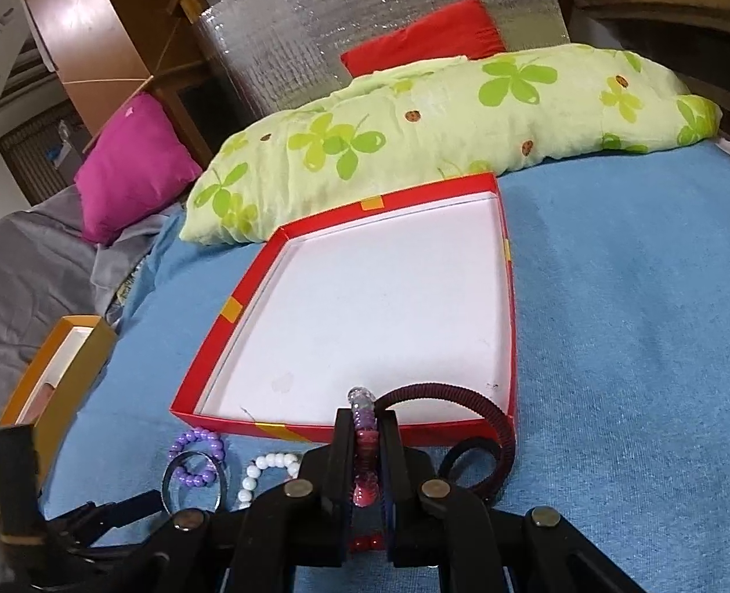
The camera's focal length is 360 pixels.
Prompt: Which one is farther, camera-wise: the spot at (x=145, y=70) or the spot at (x=513, y=64)?
A. the spot at (x=145, y=70)
B. the spot at (x=513, y=64)
Response: A

Prompt: Which one is farther, camera-wise: the spot at (x=277, y=474) or the spot at (x=367, y=475)?
A. the spot at (x=367, y=475)
B. the spot at (x=277, y=474)
Response: B

Prompt: Which one is farther, camera-wise: the spot at (x=227, y=77) or the spot at (x=507, y=315)?
A. the spot at (x=227, y=77)
B. the spot at (x=507, y=315)
Response: A

Prompt: Would the spot at (x=409, y=349) be more than 60 cm from the camera in this shot?
A. No
B. Yes
Response: A

Prompt: How far apart are the spot at (x=367, y=475) and the spot at (x=409, y=349) in real space, point to point?
A. 43.9 cm
B. 24.3 cm
C. 13.5 cm
D. 7.5 cm
Response: C

Prompt: How far does the spot at (x=513, y=64) sit from the spot at (x=145, y=70)?
A. 95.8 cm
B. 46.6 cm
Response: A

